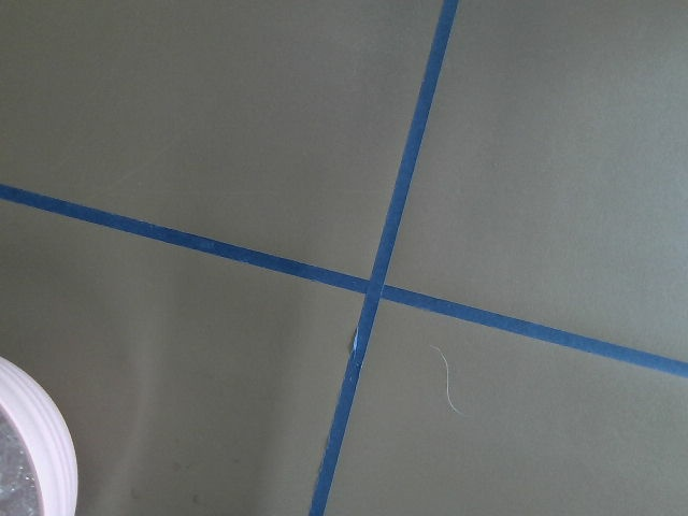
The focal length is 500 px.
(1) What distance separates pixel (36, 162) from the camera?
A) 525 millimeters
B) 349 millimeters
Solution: B
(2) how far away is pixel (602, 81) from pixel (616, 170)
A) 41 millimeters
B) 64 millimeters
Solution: B
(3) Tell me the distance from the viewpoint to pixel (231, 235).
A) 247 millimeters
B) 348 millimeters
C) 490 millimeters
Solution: B
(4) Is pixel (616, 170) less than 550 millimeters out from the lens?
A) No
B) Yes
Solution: B
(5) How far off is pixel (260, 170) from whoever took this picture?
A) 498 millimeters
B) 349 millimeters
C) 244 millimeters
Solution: B
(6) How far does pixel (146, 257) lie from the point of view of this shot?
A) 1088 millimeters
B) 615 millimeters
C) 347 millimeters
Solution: C
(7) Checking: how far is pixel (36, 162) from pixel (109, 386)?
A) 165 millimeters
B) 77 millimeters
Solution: A
